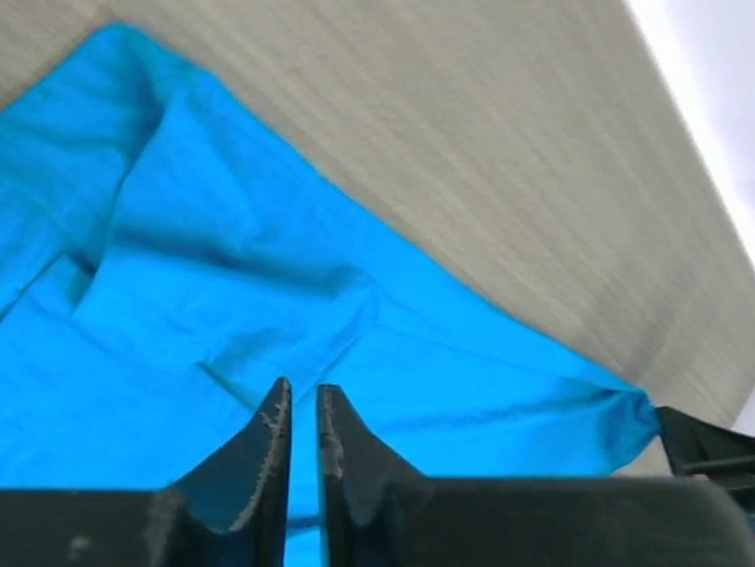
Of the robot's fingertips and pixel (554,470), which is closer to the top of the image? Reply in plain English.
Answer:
The robot's fingertips are closer to the top edge than pixel (554,470).
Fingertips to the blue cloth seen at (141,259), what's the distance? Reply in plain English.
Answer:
The blue cloth is 6.2 inches away.
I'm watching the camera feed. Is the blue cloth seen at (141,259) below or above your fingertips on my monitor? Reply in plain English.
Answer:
The blue cloth seen at (141,259) appears above the fingertips in the picture.
